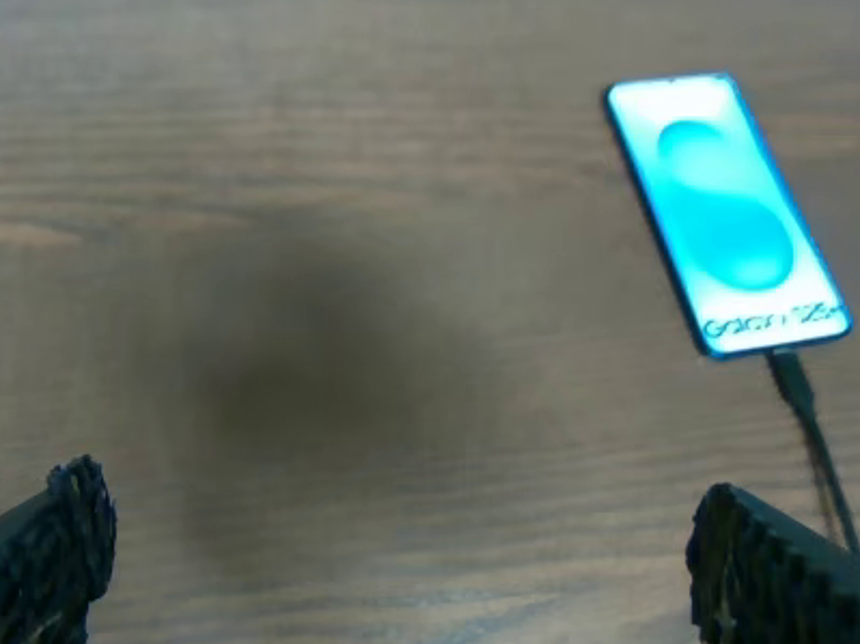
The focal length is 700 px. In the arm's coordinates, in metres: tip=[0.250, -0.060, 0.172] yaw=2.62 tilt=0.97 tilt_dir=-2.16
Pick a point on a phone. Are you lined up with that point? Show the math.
Phone: at (748, 270)
Where the gripper would land, going straight down: (348, 619)
Gap right in the image ≈ 0.182 m
Gap up in the image ≈ 0.149 m
Image right, in the arm's axes = (cos(yaw), sin(yaw)) = (cos(2.62), sin(2.62)) = (-0.867, 0.498)
Image up, in the arm's axes = (-sin(yaw), cos(yaw)) = (-0.498, -0.867)
Move = gap right · image right + gap up · image up = 0.182 · (-0.867, 0.498) + 0.149 · (-0.498, -0.867) = (-0.232, -0.039) m
New position = tip + move = (0.250, -0.060) + (-0.232, -0.039) = (0.018, -0.099) m
Distance to move = √((-0.232)² + (-0.039)²) = 0.235 m
Lined up (within 0.02 m)? 0.235 ≥ 0.02, so no
